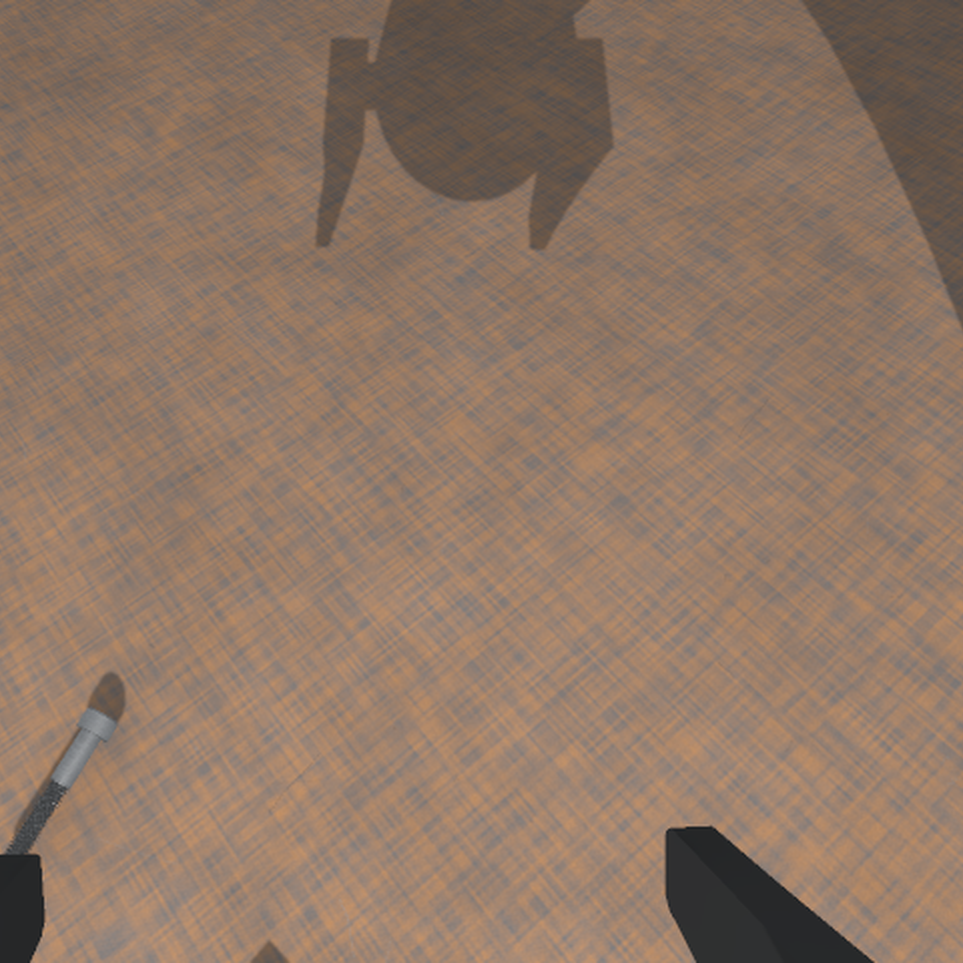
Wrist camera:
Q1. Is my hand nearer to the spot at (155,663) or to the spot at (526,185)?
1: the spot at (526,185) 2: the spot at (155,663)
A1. 2

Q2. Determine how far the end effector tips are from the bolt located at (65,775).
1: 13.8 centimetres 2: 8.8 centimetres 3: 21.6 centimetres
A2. 3

